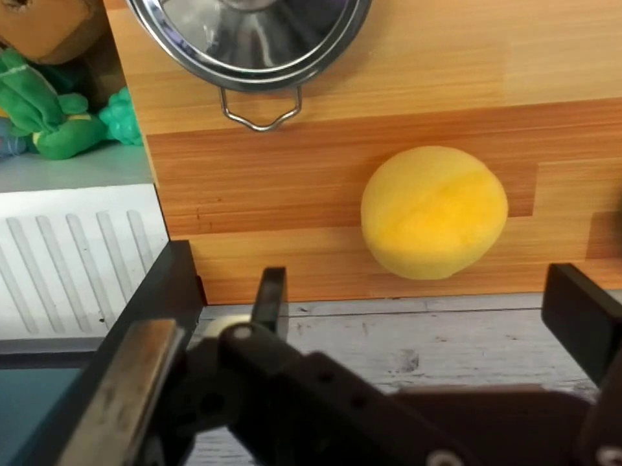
Q: distance between the point at (421,104) and the point at (227,26)? (in inches) Format: JSON

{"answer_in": 3.6}

Along the viewing direction, how far away is the point at (595,379)? (in inches) Format: JSON

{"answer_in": 5.0}

What depth would a depth sensor at the camera report for the point at (67,266)? (in inches) Format: JSON

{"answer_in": 11.4}

